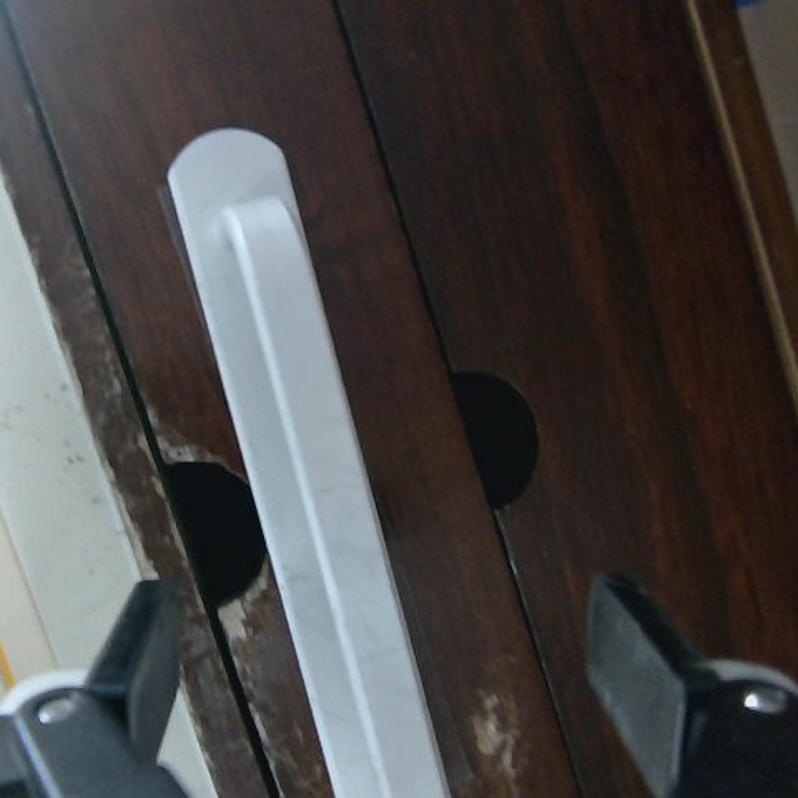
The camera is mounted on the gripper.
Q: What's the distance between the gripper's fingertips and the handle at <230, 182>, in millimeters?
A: 101 mm
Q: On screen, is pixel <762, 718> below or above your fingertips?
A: below
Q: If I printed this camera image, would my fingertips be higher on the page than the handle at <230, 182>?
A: no
